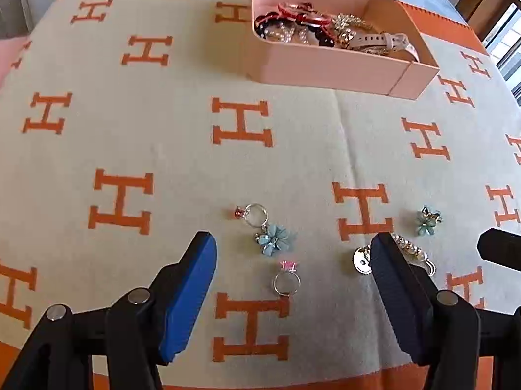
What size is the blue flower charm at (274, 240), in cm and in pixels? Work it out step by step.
Actual size ≈ 2.2 cm
Edge pixels: (262, 252), (287, 229)
Apparent size = √((287 - 262)² + (252 - 229)²) = 34 px
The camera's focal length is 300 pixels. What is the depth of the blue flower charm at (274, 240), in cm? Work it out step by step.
Depth = focal length · actual size / apparent size = 300 · 2.2 / 34 = 19.4 cm
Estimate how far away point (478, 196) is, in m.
0.254
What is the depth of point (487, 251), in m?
0.142
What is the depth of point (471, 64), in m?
0.372
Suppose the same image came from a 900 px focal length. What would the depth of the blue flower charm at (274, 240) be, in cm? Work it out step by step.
Depth = focal length · actual size / apparent size = 900 · 2.2 / 34 = 58.2 cm
